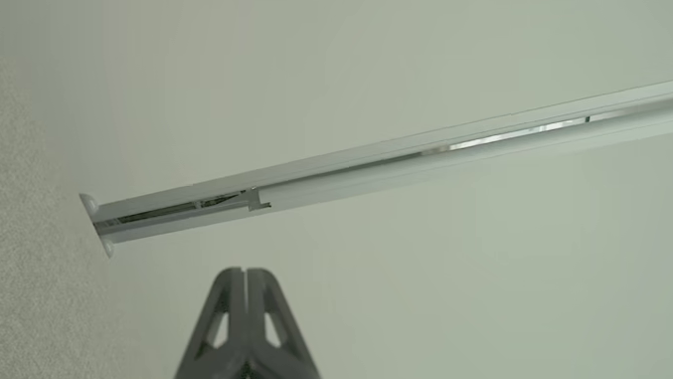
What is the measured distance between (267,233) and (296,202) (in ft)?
0.23

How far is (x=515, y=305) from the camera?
0.92 meters

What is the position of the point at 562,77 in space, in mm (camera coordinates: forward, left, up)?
(781, -323, 160)

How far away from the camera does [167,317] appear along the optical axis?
815 mm

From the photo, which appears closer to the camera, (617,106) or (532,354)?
(617,106)

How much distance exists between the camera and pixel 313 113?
730 millimetres

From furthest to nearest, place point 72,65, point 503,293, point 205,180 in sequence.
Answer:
point 503,293
point 205,180
point 72,65

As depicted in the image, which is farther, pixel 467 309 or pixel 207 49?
pixel 467 309

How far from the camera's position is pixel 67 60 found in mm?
628

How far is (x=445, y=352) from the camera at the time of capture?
3.097ft

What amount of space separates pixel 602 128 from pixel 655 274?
0.33m

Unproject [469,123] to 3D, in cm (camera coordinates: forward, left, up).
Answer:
(78.2, -19.5, 9.6)

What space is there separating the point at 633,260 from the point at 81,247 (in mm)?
919

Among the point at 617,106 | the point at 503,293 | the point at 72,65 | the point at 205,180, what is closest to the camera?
the point at 72,65

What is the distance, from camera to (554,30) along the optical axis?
74.8cm

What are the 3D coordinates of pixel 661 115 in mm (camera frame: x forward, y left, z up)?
(815, -482, 107)

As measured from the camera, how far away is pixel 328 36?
2.262 feet

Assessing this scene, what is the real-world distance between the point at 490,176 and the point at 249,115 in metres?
0.39

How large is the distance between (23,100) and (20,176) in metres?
0.07

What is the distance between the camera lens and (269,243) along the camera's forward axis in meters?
0.79

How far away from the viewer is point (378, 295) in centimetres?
86.6

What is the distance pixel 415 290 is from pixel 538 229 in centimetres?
22.4

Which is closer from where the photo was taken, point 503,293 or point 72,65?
point 72,65
